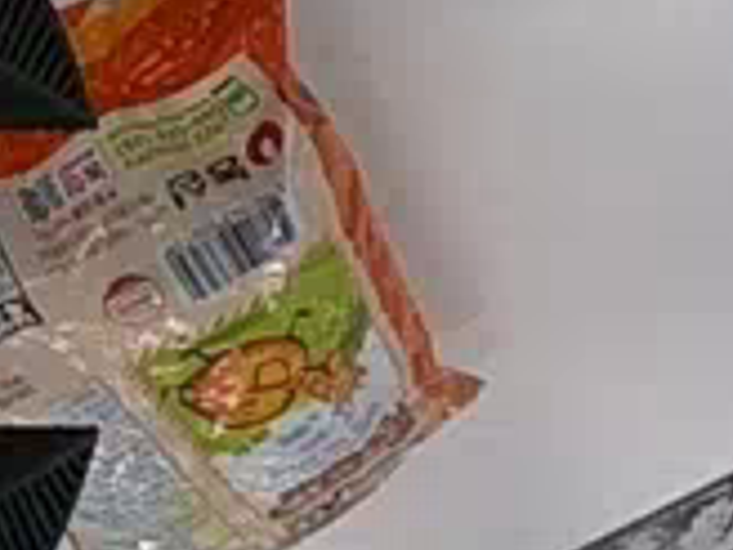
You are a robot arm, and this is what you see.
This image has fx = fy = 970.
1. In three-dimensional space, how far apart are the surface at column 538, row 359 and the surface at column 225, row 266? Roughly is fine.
approx. 8 inches
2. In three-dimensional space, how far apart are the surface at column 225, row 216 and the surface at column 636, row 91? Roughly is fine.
approx. 6 inches
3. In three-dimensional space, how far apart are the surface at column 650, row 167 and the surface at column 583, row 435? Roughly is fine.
approx. 7 inches
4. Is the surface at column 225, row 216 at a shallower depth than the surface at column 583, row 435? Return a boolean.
true
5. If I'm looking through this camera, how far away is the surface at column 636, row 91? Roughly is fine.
approx. 14 inches
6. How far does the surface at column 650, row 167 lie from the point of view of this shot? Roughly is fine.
approx. 15 inches
